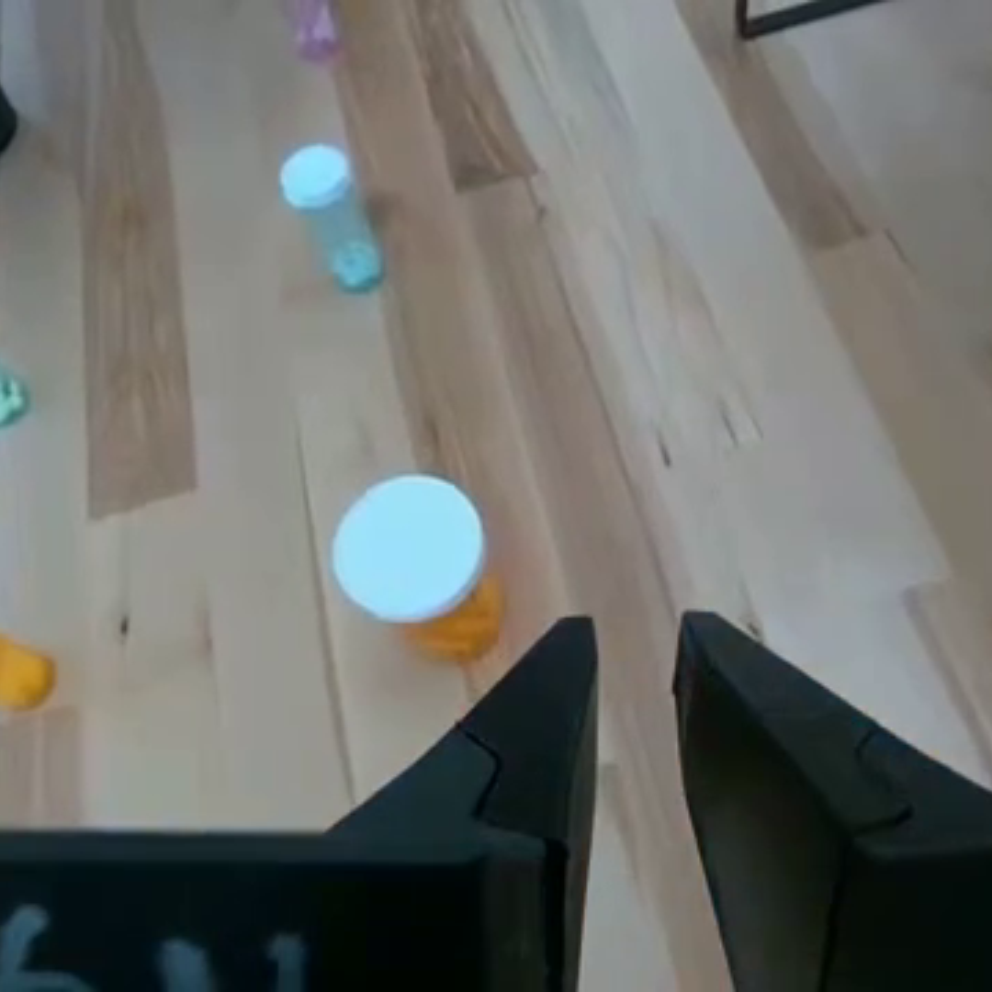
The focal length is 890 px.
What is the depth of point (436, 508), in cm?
26.7
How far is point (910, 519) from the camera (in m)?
0.32
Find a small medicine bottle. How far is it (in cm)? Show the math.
Pixel: (411, 541)
Edge pixels: (392, 622), (470, 502)
Apparent span = sqrt((470 - 392)**2 + (622 - 502)**2) = 143 px
True span ~ 4.2 cm
Distance from the camera = focal length * true span / apparent span = 890 * 4.2 / 143 = 26.1 cm
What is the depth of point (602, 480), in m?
0.34
